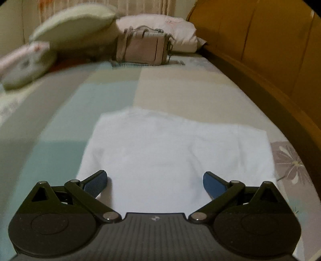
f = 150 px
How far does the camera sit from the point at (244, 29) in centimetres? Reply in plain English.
The distance between the lens and the point at (244, 29) is 36.3 cm.
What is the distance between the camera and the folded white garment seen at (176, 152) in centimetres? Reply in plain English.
Judging by eye, the folded white garment seen at (176, 152) is 16.7 cm from the camera.
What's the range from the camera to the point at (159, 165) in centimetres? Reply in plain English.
The estimated depth of the point at (159, 165) from the camera is 15.0 cm.
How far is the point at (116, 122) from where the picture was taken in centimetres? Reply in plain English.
From where the picture was taken, the point at (116, 122) is about 18.2 cm away.
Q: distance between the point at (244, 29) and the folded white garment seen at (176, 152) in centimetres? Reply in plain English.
A straight line from the point at (244, 29) to the folded white garment seen at (176, 152) would be 54.8 cm long.
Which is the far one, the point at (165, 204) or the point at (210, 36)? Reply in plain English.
Measured from the camera, the farther of the point at (165, 204) and the point at (210, 36) is the point at (210, 36).
